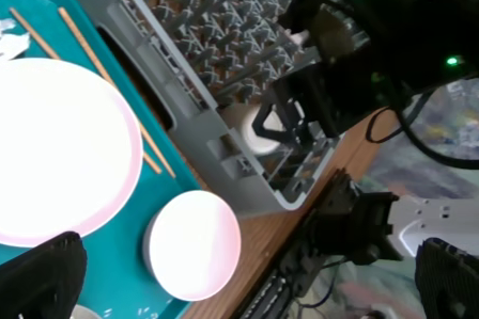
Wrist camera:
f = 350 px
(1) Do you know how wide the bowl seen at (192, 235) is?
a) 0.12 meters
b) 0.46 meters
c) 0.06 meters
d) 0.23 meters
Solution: a
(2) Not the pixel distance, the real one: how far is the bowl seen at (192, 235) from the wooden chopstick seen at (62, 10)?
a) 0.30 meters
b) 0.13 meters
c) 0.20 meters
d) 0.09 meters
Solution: a
